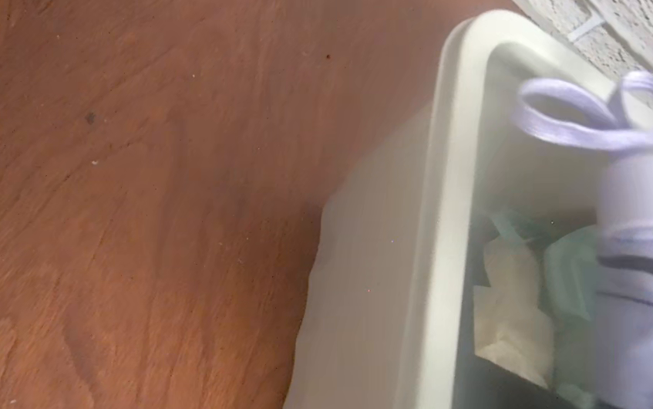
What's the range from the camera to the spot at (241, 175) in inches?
11.2
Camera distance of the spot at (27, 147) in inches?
9.4
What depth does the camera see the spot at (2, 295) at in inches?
8.7
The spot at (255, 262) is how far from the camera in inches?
10.8
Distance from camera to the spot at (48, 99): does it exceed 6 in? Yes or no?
yes
